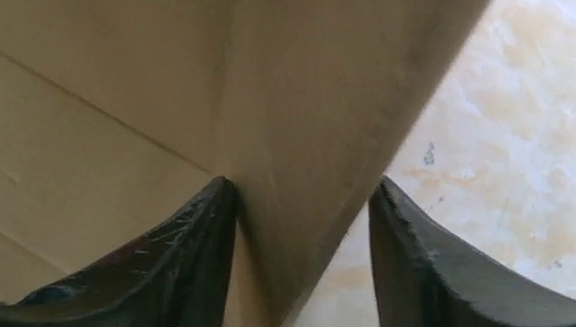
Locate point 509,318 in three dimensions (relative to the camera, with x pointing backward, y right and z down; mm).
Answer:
(-62, 25, 17)

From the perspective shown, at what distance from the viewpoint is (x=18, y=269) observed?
20.7 cm

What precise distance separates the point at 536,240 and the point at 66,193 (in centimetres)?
18.9

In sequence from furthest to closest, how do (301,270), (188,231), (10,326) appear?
(301,270), (188,231), (10,326)

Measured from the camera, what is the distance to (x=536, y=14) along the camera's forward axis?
10.86 inches

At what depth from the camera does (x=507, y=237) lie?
22.9cm

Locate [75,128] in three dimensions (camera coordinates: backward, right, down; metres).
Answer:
(-0.226, -0.085, -0.015)

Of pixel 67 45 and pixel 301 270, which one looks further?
pixel 67 45

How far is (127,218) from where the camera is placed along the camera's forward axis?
21.6cm

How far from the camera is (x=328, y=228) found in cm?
12.4

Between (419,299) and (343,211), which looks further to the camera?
(343,211)

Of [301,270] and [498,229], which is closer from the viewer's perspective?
[301,270]

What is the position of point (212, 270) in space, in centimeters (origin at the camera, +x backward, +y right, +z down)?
(-11.3, -1.5, 2.1)

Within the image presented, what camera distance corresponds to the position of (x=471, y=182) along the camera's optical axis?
0.778 ft

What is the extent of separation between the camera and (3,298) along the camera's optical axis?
0.203m

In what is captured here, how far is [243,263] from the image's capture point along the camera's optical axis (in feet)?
0.571

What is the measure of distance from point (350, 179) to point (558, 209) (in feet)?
0.538

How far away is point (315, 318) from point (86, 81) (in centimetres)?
12.2

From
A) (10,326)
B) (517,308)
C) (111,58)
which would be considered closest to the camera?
(10,326)

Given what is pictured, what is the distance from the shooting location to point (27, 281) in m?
0.206

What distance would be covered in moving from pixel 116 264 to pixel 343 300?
138 mm

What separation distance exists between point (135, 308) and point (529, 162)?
21.3cm

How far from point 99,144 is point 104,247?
4.1cm
